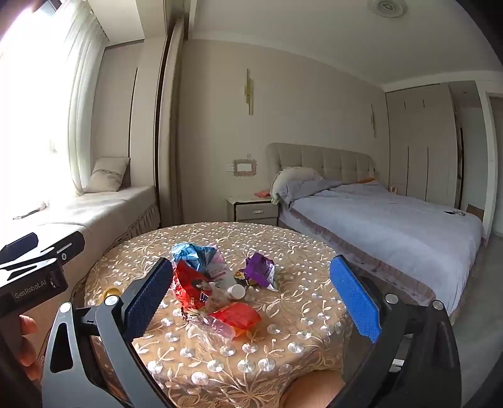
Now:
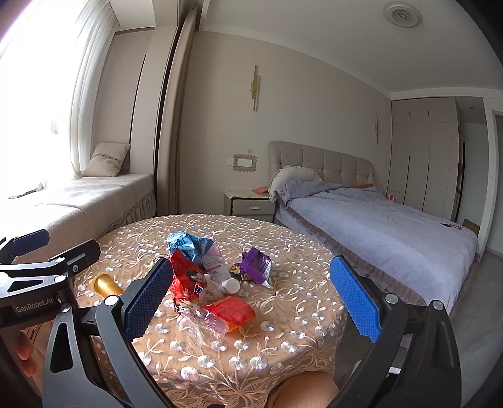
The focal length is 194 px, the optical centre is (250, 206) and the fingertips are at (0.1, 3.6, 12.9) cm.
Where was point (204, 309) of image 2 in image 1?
[211, 316]
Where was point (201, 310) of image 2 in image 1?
[208, 317]
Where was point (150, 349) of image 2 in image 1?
[161, 357]
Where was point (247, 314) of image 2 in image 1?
[253, 318]
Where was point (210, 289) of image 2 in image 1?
[216, 296]
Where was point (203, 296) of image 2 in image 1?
[210, 303]
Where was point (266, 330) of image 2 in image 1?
[272, 332]
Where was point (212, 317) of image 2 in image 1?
[219, 323]
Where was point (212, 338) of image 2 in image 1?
[220, 344]
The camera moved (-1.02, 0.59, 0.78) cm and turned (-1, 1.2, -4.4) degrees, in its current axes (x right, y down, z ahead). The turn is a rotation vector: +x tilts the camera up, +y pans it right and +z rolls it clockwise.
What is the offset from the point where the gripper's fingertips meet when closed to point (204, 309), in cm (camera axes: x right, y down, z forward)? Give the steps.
Same point in image 1: (211, 316)
Lens distortion: too large to triangulate
Depth ≈ 26.6 cm
Right of the camera ≈ -7.3 cm
Down from the camera ≈ 16.1 cm
From the fingertips = (right, down, depth) − fingertips = (-7.3, 16.1, 26.6) − (0.1, 3.6, 12.9) = (-7.4, 12.5, 13.7) cm
If I closed now, would that point be between the fingertips? no
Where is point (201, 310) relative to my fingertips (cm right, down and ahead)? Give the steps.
Same point in image 1: (208, 317)
Lens distortion: too large to triangulate
Depth ≈ 26.7 cm
Right of the camera ≈ -7.8 cm
Down from the camera ≈ 16.6 cm
From the fingertips = (right, down, depth) − fingertips = (-7.8, 16.6, 26.7) − (0.1, 3.6, 12.9) = (-7.9, 13.0, 13.8) cm
If I closed now, would that point be between the fingertips? no
